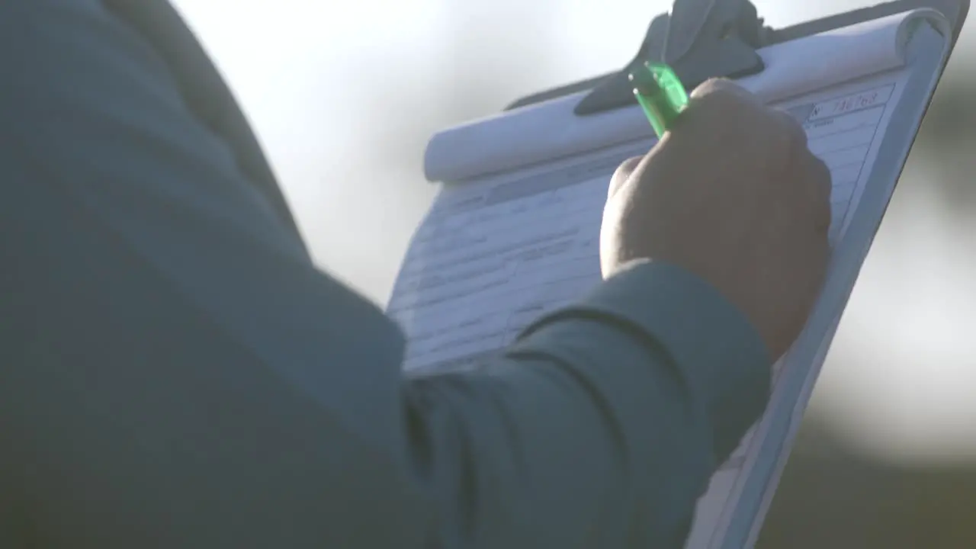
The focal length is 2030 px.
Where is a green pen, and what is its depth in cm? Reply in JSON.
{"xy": [659, 94], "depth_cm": 85.2}
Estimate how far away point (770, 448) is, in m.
0.85
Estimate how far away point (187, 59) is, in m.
0.69
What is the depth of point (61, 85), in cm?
64.2
